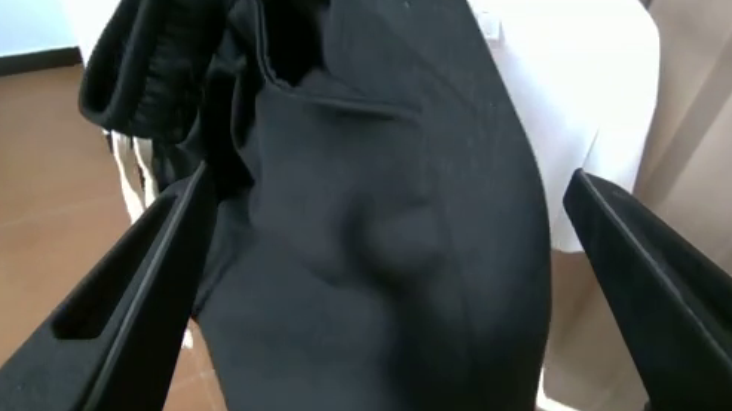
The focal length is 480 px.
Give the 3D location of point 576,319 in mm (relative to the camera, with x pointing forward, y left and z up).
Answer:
(1170, -518, -280)

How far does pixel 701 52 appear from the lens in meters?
0.692

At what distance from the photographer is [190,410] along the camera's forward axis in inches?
44.88

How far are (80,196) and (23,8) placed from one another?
109.5 centimetres

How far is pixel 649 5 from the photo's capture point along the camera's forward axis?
2.363 ft

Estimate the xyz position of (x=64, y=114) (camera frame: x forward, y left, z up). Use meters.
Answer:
(1.995, 1.283, 0.387)

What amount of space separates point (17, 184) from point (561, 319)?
184.4 centimetres

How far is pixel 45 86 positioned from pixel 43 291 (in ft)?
4.032

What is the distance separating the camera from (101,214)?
62.71 inches

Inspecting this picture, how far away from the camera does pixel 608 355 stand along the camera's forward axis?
1117mm

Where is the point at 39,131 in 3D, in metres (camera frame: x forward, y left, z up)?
(1.901, 1.329, 0.303)

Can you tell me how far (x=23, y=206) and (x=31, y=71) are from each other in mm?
982

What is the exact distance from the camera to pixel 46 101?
205.7 cm

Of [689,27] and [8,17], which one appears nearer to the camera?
[689,27]

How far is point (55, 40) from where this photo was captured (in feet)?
7.323

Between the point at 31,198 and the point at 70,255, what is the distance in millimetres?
351

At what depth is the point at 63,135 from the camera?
1.889 meters

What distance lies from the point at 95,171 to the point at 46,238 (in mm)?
338

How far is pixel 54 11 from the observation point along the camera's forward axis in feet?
7.023
